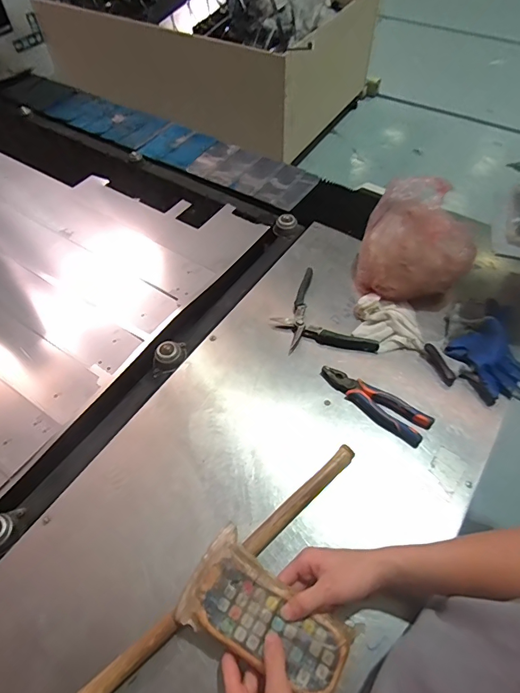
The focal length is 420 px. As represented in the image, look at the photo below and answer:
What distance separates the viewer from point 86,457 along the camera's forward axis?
0.69 meters

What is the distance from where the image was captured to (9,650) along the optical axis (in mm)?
531

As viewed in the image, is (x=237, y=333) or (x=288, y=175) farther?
(x=288, y=175)

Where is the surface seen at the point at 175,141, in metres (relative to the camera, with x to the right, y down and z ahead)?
(-0.230, -0.559, 1.156)

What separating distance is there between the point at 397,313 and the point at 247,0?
192.9 cm

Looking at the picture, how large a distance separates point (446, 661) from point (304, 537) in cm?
25.5

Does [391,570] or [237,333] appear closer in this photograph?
[391,570]

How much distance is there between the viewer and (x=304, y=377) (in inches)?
29.43

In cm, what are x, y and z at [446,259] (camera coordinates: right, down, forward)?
(32.9, -15.4, 74.9)

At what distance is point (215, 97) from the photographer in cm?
208.8

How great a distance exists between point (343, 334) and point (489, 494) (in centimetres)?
127.2

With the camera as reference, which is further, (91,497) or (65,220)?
(65,220)

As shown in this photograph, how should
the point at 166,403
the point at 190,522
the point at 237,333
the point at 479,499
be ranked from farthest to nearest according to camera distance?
the point at 479,499
the point at 237,333
the point at 166,403
the point at 190,522

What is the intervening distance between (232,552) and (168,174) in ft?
3.02

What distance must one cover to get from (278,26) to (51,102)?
1.14 metres

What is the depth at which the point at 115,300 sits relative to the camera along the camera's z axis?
85.3 centimetres

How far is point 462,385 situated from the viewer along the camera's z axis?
71.7cm

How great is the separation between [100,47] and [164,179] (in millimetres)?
1585

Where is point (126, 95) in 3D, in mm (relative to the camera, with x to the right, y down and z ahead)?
(-729, -1369, 2311)

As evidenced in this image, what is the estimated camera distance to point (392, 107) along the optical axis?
239.6 cm

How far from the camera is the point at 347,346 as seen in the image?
777mm

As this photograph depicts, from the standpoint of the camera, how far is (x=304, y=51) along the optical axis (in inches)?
68.66

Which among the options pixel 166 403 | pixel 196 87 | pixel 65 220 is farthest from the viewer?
pixel 196 87
